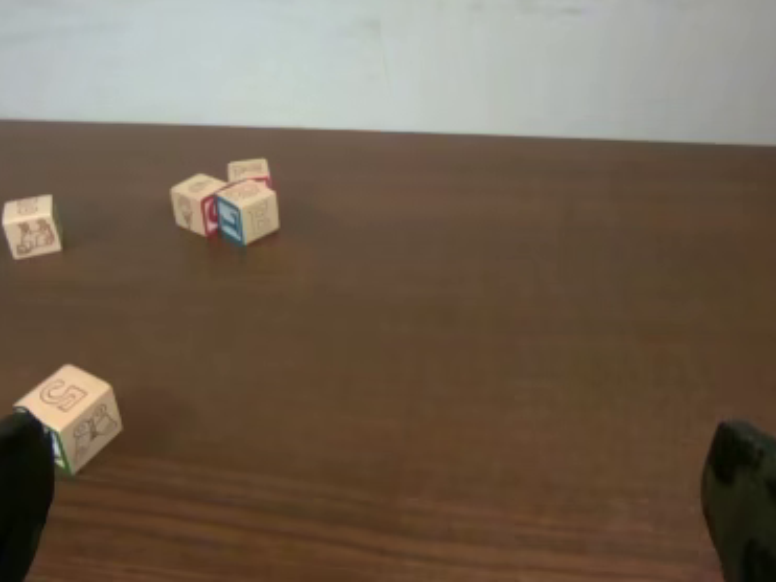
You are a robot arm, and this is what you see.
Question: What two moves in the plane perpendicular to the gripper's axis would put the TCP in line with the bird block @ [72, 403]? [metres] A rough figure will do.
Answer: 0.13 metres left, then 0.13 metres down

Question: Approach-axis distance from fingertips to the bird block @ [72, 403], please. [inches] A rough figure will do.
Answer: approximately 6 inches

